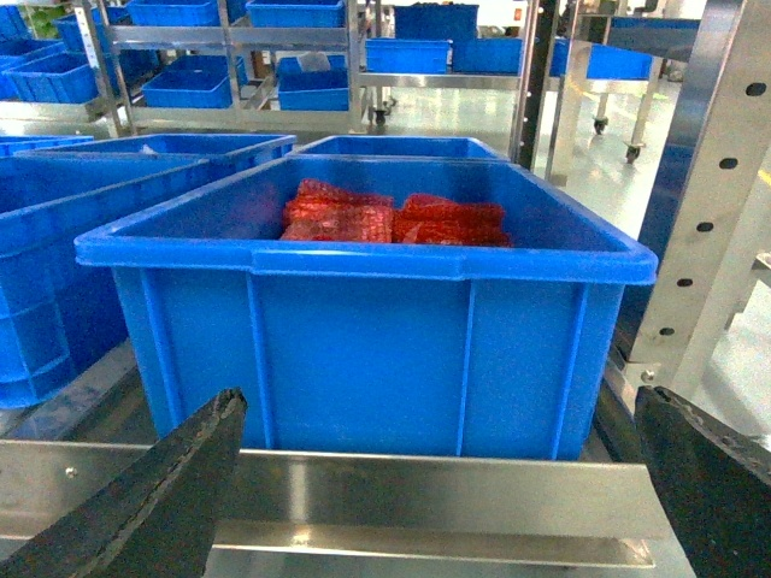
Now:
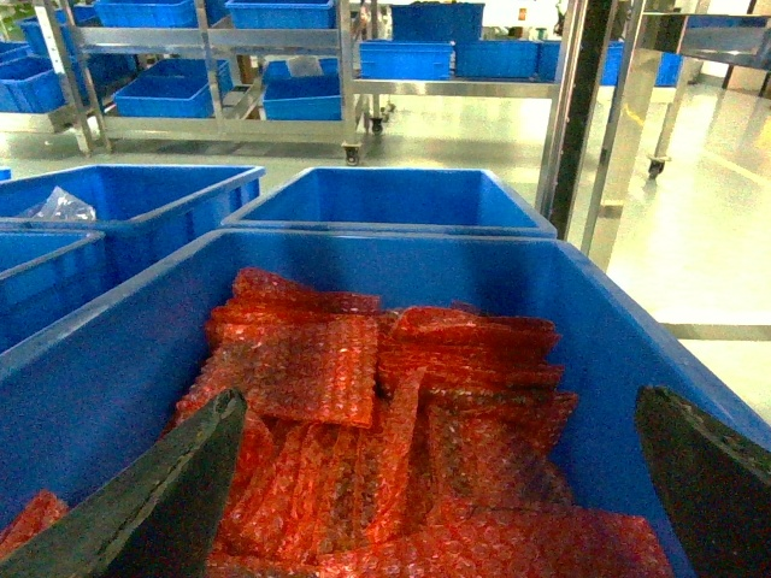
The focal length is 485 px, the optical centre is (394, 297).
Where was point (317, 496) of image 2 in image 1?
hidden
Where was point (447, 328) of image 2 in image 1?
[435, 205]
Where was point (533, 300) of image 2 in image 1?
[493, 204]
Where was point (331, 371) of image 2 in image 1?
[366, 225]
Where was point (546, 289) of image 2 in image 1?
[501, 194]
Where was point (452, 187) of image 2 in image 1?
[444, 151]
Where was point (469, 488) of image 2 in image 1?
hidden
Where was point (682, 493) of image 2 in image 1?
on the gripper
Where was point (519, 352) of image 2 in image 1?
[480, 223]
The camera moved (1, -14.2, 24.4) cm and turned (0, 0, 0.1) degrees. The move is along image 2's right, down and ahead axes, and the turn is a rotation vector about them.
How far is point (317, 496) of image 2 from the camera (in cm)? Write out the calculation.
In image 1: hidden, so can't triangulate
Depth ≈ 26.3 cm
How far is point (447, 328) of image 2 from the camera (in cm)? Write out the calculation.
In image 1: (435, 205)
Lens distortion: small
Corrected for the turn = (435, 205) rotated by (0, 0, -0.1) degrees = (435, 205)
Parallax in y = 205 - 328 = -123 px
Pixels from centre = 205 - 297 = -92 px
Depth = (focal length · move down - pixels from centre · move ahead) / parallax = (485 · (-14.2) - (-92) · 24.4) / (-123) = (-6887 - (-2244.8)) / (-123) = -4642.2 / (-123) = 37.7 cm
